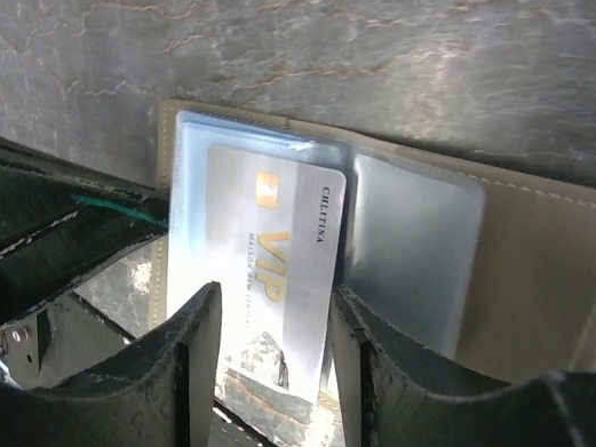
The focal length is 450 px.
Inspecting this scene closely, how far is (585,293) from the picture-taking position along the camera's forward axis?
0.118 m

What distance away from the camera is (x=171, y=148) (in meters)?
0.182

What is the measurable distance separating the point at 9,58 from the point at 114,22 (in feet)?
0.304

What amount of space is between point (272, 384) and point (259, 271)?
47 mm

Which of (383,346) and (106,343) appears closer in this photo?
(383,346)

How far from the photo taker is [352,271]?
15.1 centimetres

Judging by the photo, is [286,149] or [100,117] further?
[100,117]

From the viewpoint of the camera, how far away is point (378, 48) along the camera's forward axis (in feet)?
0.433

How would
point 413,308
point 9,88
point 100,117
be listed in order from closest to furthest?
point 413,308
point 100,117
point 9,88

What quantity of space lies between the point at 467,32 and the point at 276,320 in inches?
4.25

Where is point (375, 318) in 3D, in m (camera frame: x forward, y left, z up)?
(0.112, -0.019, -0.024)

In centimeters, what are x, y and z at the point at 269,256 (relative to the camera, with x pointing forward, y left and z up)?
(15.6, 1.0, -1.2)

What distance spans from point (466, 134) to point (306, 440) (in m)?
0.137

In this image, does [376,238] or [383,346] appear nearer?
[383,346]

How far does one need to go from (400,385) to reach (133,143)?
16.9cm

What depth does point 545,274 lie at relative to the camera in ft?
0.399

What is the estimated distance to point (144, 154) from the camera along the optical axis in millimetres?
196

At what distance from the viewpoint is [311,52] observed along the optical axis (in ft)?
0.470

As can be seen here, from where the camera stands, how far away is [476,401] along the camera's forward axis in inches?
1.68

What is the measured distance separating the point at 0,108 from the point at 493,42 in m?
0.262

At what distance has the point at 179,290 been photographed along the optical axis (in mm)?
179

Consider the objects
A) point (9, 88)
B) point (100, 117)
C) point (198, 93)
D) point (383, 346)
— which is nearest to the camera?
point (383, 346)

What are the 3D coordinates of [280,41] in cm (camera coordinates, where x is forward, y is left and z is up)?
(14.8, 0.6, 5.9)
